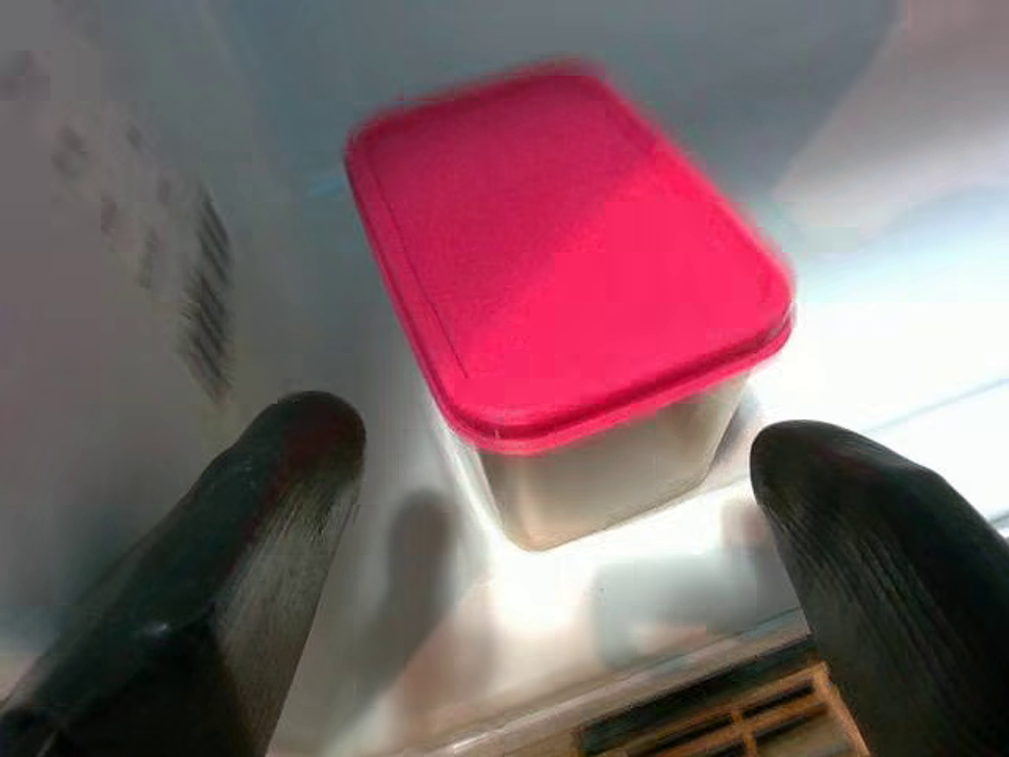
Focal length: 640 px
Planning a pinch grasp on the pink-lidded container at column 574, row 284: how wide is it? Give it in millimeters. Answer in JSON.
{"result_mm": 55}
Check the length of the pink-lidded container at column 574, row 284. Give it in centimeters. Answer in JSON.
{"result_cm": 9.5}
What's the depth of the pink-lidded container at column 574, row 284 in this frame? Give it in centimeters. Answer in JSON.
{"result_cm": 9.9}
